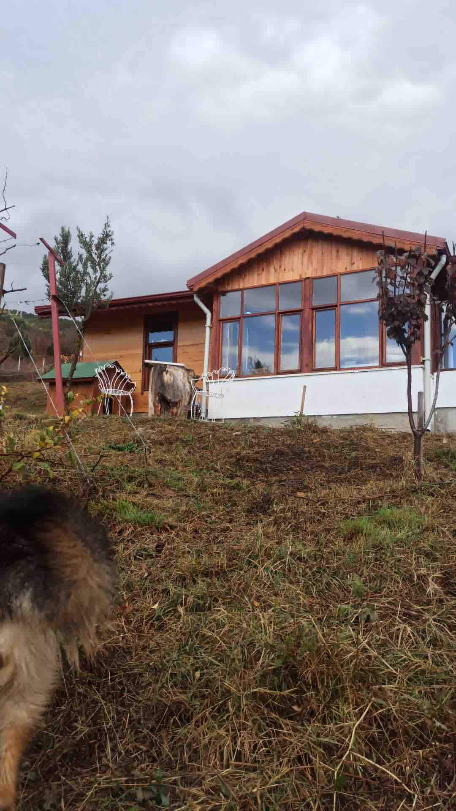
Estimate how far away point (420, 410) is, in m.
5.695
